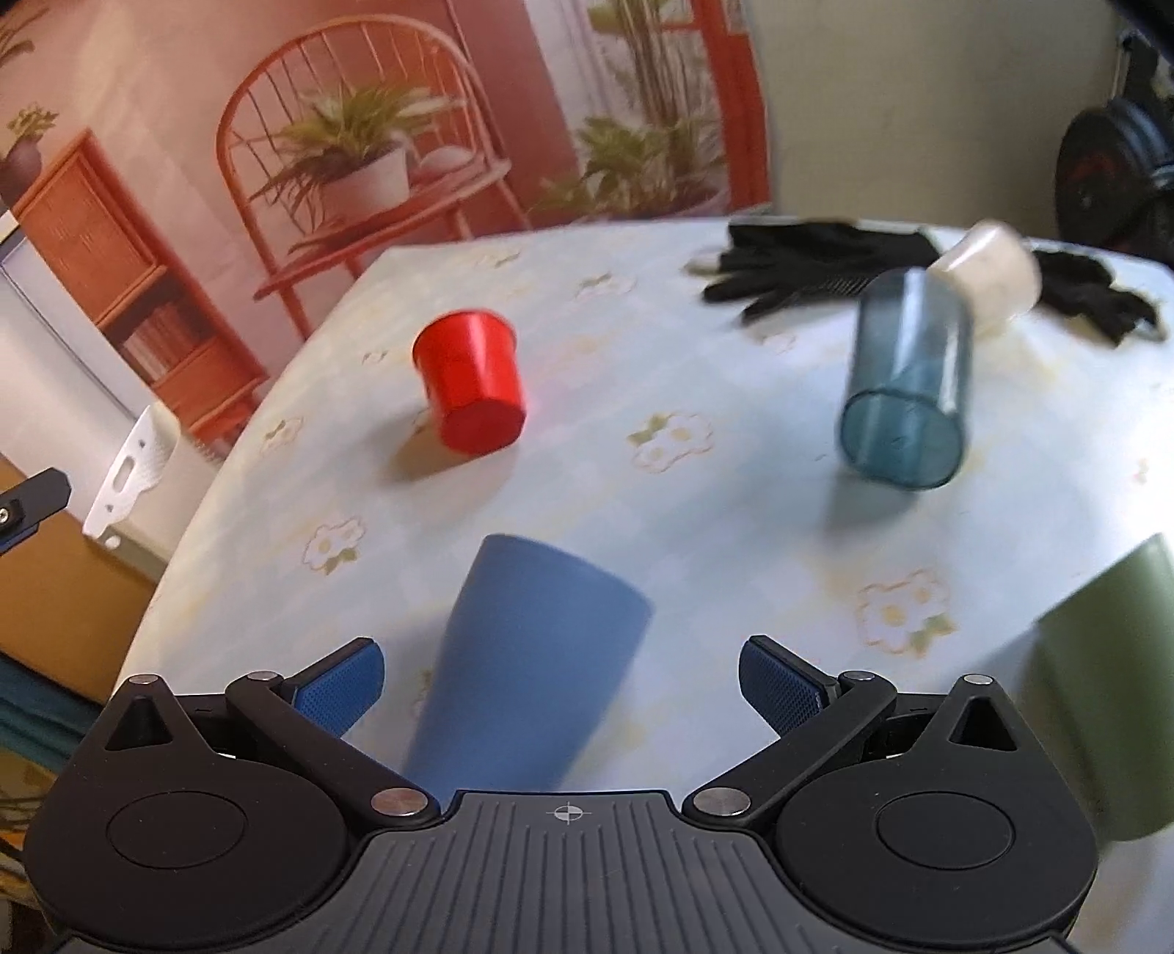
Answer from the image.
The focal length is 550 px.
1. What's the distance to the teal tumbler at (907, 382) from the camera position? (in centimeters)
Approximately 19.2 centimeters
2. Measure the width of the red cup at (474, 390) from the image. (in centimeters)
Approximately 5.4 centimeters
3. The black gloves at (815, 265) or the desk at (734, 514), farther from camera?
The black gloves
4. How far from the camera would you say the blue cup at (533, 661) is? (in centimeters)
Approximately 16.7 centimeters
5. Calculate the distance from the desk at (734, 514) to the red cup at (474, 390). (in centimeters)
Approximately 14.7 centimeters
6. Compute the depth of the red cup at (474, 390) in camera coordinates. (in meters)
Approximately 0.282 meters
